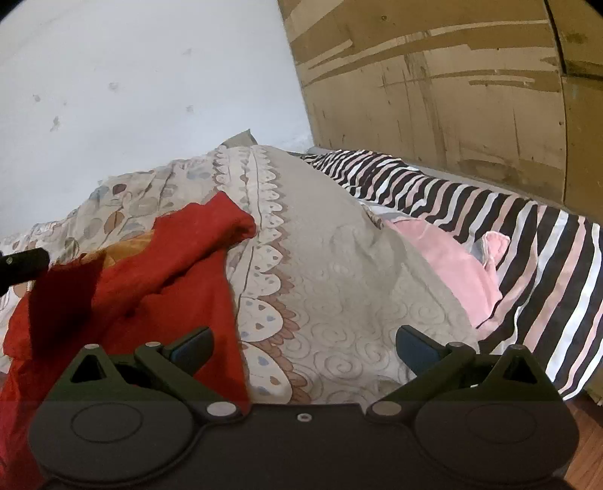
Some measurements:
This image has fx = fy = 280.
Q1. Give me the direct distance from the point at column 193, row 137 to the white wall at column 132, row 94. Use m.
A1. About 0.446 m, straight-line.

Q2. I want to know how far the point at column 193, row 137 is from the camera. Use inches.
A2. It's roughly 51.0 in from the lens.

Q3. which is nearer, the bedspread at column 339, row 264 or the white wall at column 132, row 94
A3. Pretty sure it's the bedspread.

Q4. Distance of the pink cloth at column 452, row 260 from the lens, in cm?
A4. Roughly 24.4 cm from the viewpoint.

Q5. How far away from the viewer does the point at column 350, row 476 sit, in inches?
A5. It's roughly 1.4 in from the lens.

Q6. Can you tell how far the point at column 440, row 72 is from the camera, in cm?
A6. Roughly 52.4 cm from the viewpoint.

